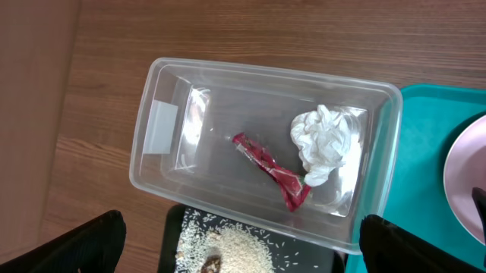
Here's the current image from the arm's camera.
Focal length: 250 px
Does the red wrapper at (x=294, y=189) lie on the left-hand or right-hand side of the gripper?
Right
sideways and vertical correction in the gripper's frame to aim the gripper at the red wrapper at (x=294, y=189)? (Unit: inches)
2.8 inches right and 5.9 inches down
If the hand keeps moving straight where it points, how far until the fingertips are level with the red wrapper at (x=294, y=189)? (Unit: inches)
8.4 inches
